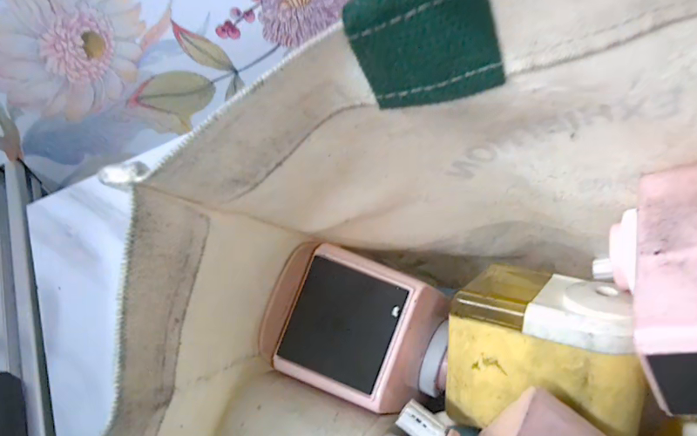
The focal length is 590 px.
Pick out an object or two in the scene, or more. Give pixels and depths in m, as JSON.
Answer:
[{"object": "tote bag", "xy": [252, 167], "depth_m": 0.194}, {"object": "green handle", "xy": [424, 33], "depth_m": 0.165}]

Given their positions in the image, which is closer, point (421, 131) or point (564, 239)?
point (421, 131)

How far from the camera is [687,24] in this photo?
0.152 metres

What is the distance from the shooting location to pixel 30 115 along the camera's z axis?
0.598 metres

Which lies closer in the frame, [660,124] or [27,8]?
[660,124]

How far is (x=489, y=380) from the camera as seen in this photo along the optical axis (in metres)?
0.237

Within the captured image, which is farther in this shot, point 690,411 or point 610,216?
point 610,216

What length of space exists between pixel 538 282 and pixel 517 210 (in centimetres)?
3.2

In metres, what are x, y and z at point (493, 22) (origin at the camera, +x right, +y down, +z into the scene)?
(0.040, -0.049, 0.161)

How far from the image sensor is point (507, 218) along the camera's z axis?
26.0 cm

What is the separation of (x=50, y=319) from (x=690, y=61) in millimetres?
471

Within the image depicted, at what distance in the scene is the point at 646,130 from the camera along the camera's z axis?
7.39 inches

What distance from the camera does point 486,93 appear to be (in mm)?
179

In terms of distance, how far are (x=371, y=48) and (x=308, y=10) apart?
17.70 inches

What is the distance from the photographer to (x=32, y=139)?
61.0cm

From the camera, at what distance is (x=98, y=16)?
564 millimetres

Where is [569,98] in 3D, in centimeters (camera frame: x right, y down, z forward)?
(7.0, -3.6, 18.0)

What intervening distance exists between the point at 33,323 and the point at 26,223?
0.105 m
